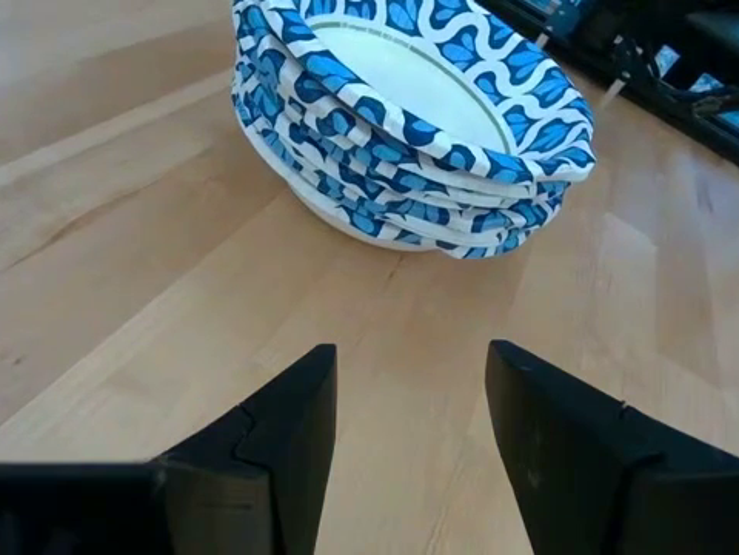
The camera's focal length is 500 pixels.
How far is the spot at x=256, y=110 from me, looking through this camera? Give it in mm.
I'd say 223mm.
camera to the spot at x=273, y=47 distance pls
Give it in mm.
Roughly 192mm.
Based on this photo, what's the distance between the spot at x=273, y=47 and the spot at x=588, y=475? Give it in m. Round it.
Around 0.18m, point to point.
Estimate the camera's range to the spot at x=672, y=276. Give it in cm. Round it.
Its depth is about 38cm.
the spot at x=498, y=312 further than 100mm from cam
yes
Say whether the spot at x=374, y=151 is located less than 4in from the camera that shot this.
no
